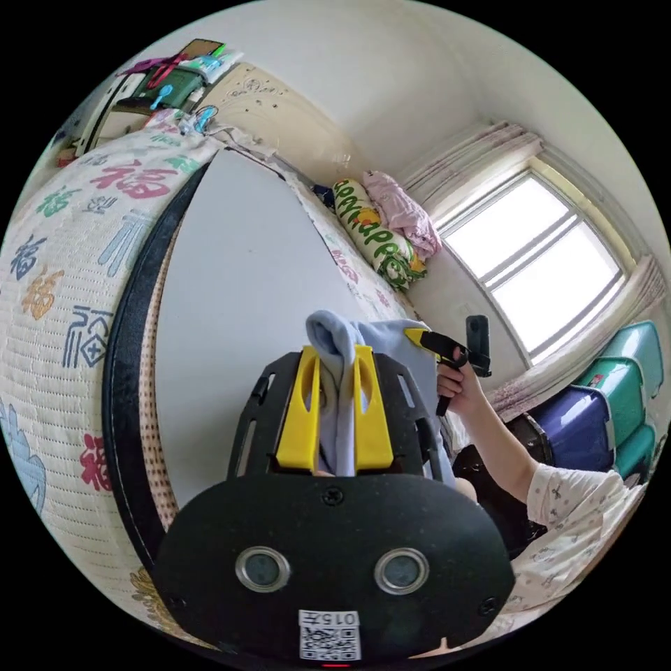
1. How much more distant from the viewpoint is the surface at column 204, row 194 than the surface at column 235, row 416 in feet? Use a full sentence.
From the viewpoint, the surface at column 204, row 194 is farther than the surface at column 235, row 416 by approximately 0.7 ft.
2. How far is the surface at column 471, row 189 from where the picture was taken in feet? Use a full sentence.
The estimated depth of the surface at column 471, row 189 from the camera is 6.0 ft.
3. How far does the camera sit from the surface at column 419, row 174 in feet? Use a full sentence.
The z-distance from the camera to the surface at column 419, row 174 is 7.4 ft.
